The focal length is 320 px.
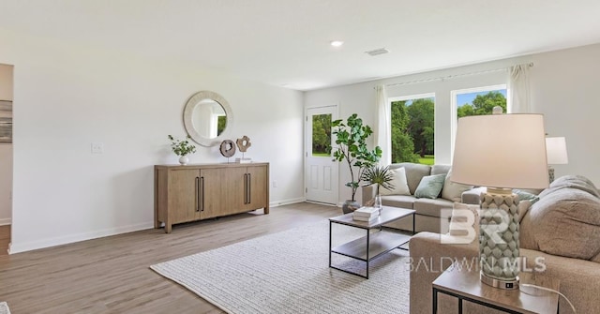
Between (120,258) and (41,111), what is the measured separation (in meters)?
1.91

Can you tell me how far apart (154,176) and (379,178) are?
3.08 metres

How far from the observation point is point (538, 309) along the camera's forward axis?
1135 mm

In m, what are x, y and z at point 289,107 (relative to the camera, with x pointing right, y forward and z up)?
(-0.22, 6.57, 1.02)

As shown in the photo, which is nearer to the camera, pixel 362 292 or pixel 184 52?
pixel 362 292

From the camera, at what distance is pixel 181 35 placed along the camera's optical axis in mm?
3482

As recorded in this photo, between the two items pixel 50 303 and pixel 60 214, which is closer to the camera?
pixel 50 303

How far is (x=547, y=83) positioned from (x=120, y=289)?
5.20m

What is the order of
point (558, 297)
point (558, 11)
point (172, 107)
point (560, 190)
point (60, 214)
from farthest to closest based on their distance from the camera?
point (172, 107) > point (60, 214) > point (558, 11) > point (560, 190) > point (558, 297)

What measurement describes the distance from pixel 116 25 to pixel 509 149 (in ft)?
11.6

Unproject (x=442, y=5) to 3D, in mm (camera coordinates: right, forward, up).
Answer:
(1206, 2730, 1289)

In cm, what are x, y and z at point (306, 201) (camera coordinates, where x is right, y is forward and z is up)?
(13, 672, -94)

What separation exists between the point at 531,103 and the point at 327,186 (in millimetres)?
3579

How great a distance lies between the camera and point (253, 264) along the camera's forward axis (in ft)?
10.2

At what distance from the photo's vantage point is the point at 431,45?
3.80 metres

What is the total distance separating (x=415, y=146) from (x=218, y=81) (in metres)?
3.45

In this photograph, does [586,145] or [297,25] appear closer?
[297,25]

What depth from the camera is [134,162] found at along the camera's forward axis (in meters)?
4.35

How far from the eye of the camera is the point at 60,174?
12.3ft

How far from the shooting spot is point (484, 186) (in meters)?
1.25

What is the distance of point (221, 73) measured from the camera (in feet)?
17.4

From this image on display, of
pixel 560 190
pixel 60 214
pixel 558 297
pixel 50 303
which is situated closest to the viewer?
pixel 558 297

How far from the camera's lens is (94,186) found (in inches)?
158
